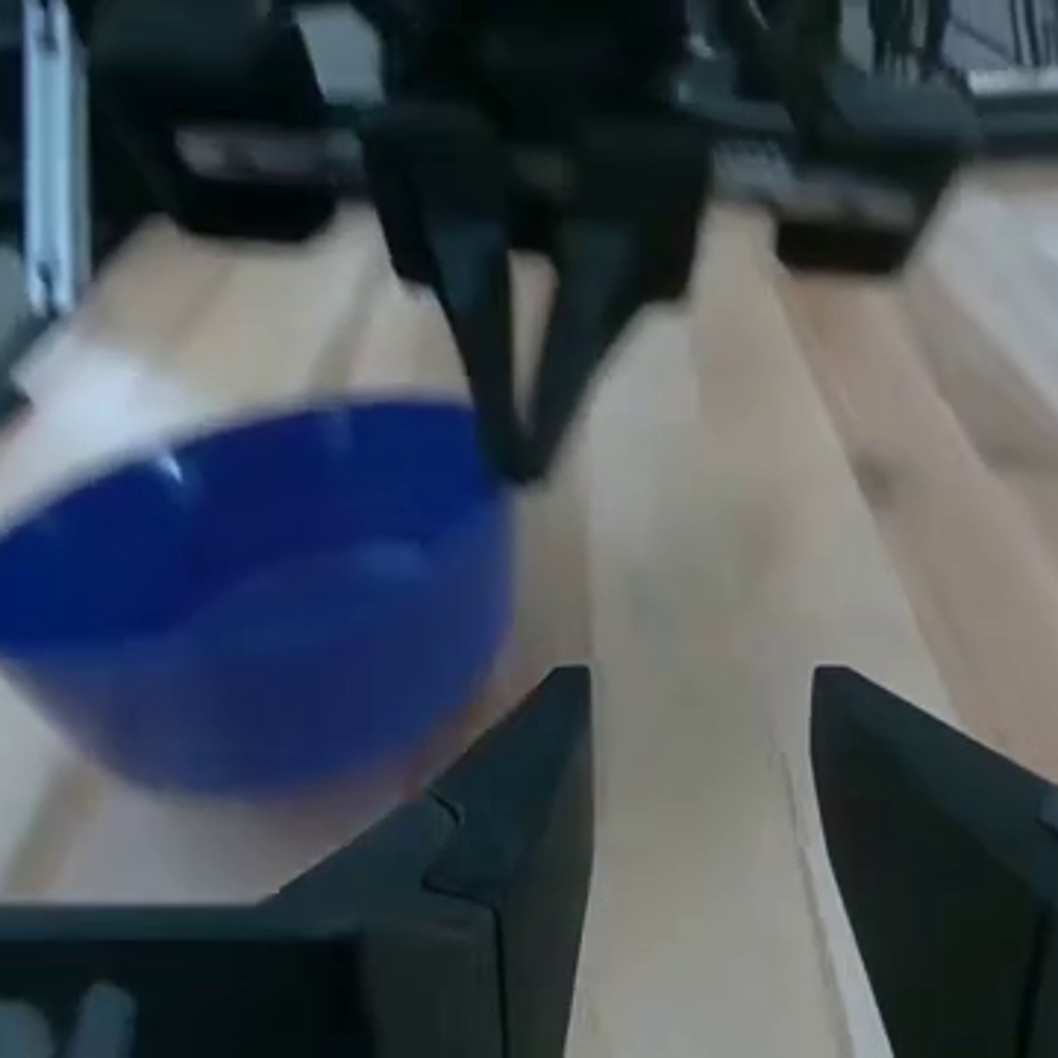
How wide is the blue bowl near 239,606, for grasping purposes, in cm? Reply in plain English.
The blue bowl near 239,606 measures 9.4 cm across.
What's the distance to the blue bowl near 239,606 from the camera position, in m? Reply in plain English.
From the lens, the blue bowl near 239,606 is about 0.264 m away.
